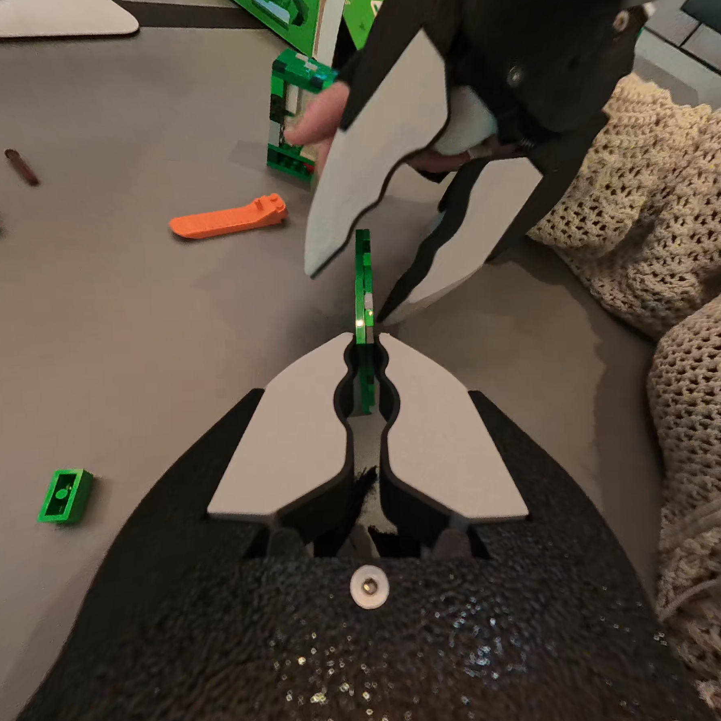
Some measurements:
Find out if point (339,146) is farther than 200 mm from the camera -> No
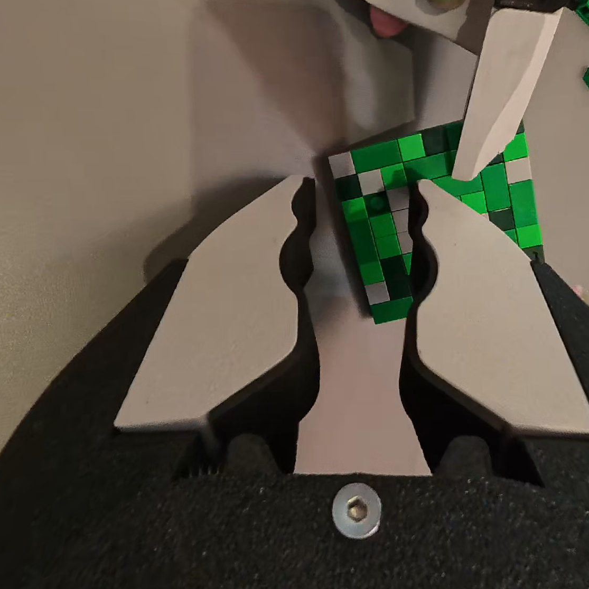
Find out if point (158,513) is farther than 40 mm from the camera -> Yes
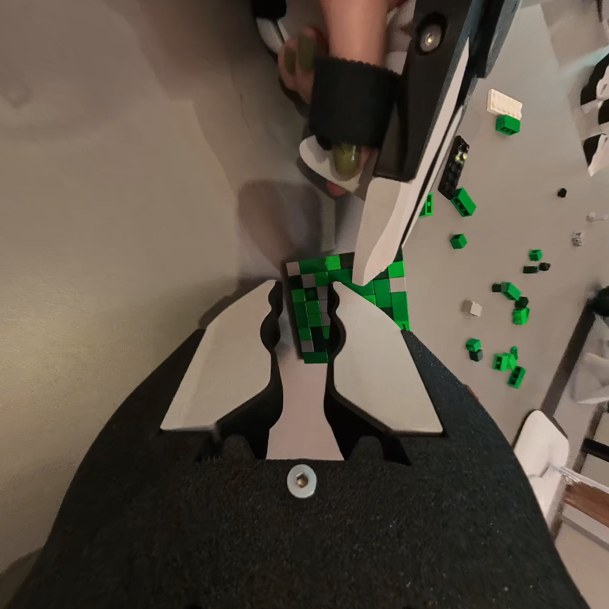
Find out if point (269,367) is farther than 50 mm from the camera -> Yes
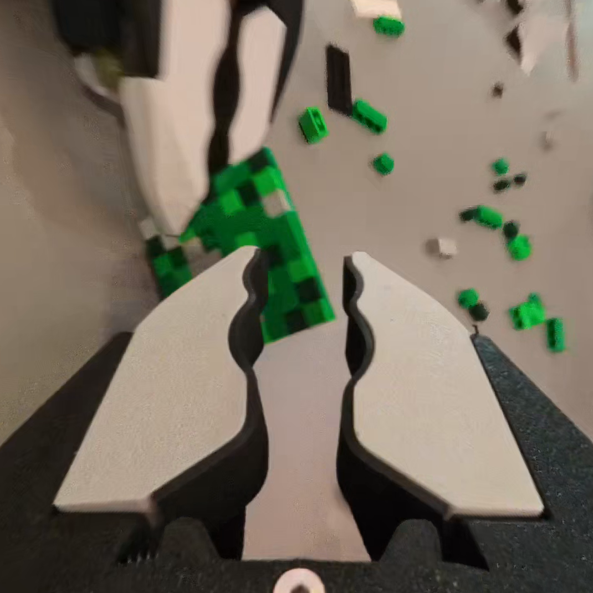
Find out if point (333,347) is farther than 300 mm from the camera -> No
